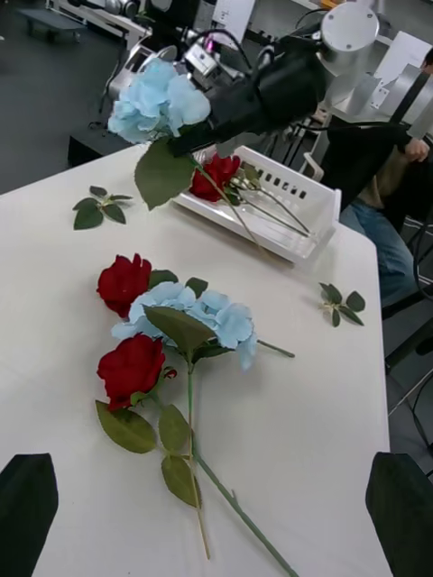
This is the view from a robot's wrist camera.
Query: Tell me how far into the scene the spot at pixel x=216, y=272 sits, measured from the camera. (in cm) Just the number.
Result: 66
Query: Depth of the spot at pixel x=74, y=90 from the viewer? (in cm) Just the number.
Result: 342
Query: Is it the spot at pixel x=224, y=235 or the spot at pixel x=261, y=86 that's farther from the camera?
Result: spot at pixel x=224, y=235
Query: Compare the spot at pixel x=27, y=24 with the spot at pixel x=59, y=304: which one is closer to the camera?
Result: spot at pixel x=59, y=304
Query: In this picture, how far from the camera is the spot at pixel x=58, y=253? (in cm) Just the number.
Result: 55
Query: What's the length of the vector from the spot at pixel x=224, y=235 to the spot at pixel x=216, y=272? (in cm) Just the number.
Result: 14
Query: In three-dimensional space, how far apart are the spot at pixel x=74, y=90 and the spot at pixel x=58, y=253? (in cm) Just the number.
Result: 362
